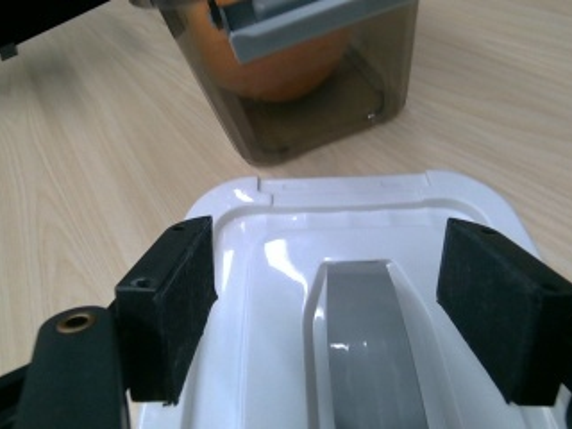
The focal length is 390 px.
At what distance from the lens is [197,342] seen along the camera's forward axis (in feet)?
0.282

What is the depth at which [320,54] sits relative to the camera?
0.694 feet

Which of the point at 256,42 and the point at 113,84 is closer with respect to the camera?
the point at 256,42

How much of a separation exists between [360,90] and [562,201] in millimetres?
128

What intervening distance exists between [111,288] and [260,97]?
144 millimetres

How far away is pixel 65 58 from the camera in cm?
47.0

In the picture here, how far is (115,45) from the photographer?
0.460 m

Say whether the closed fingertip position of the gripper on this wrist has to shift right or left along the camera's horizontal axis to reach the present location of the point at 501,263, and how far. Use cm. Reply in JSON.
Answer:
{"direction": "right", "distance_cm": 3.3}

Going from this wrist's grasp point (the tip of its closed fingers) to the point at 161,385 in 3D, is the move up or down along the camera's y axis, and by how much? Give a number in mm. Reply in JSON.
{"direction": "down", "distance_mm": 23}

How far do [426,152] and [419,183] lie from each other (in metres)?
0.045

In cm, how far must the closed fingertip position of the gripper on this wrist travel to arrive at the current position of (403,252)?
8.9

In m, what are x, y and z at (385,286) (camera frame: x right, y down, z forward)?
(0.038, 0.028, 0.150)

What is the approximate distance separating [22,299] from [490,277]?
10.59 inches

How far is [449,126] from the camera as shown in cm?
25.6

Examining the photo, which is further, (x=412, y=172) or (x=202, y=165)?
(x=202, y=165)

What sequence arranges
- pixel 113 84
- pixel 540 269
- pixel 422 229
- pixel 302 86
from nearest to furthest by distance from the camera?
pixel 540 269
pixel 422 229
pixel 302 86
pixel 113 84

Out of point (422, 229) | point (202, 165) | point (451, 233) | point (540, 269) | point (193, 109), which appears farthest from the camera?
point (193, 109)

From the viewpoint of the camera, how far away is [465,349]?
0.544 feet

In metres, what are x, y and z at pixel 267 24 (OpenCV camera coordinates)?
(-0.008, -0.079, 0.160)

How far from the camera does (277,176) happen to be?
26.3 cm

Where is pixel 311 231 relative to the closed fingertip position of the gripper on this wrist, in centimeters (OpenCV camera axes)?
(0.3, 0.0, 7.8)

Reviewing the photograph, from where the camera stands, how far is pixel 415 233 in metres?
0.195

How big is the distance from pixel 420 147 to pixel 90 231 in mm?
231

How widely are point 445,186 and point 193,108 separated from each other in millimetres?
224

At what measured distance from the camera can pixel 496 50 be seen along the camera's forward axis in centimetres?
29.5

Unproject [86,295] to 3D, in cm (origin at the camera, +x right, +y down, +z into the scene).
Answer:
(-12.0, 4.9, 23.4)

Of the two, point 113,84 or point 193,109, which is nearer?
point 193,109
